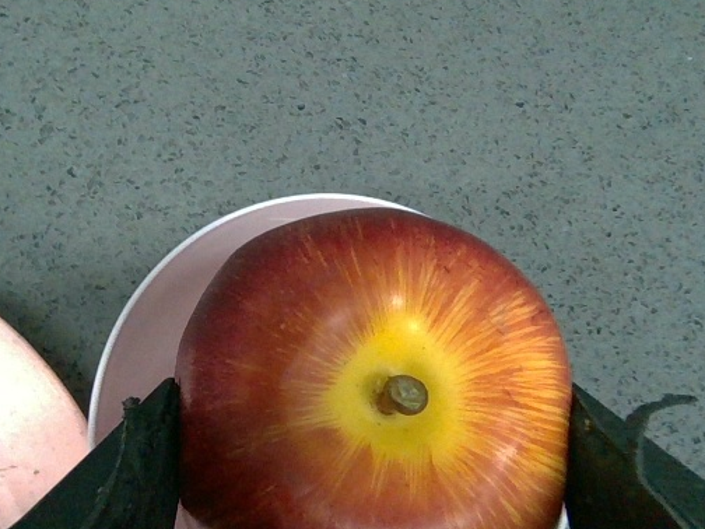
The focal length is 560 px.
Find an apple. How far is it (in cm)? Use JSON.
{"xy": [374, 372], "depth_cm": 8.5}
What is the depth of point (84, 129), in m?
0.201
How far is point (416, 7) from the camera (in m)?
0.249
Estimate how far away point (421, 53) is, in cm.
24.0
